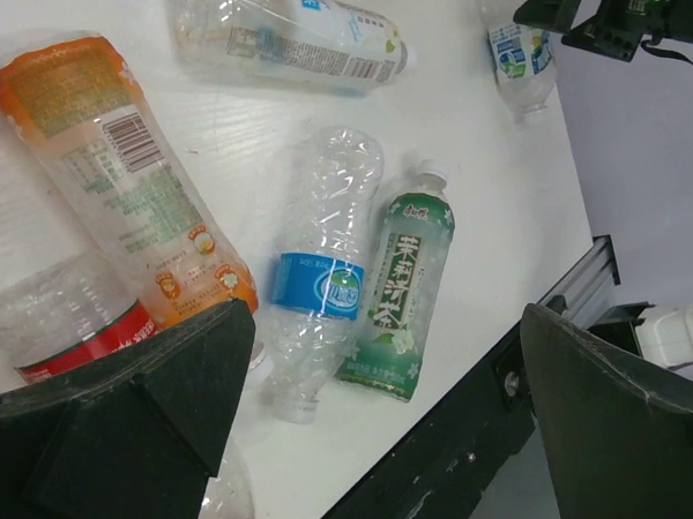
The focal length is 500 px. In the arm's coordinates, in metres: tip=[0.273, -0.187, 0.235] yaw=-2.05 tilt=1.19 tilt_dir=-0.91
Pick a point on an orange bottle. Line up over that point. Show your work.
Orange bottle: at (65, 90)
Going straight down, the gripper lands at: (152, 313)
Error right in the picture ~ -0.055 m
Error up in the picture ~ 0.108 m
Picture right, in the arm's axes = (cos(yaw), sin(yaw)) = (cos(-2.05), sin(-2.05)) = (-0.461, -0.887)
Picture up, in the arm's axes = (-sin(yaw), cos(yaw)) = (0.887, -0.461)
Move = error right * picture right + error up * picture up = -0.055 * (-0.461, -0.887) + 0.108 * (0.887, -0.461) = (0.121, -0.001) m
Target = tip + move = (0.273, -0.187) + (0.121, -0.001) = (0.394, -0.188) m
Distance to move = sqrt(0.121**2 + (-0.001)**2) = 0.121 m
Lined up already (within 0.02 m)? 0.121 >= 0.02, so no
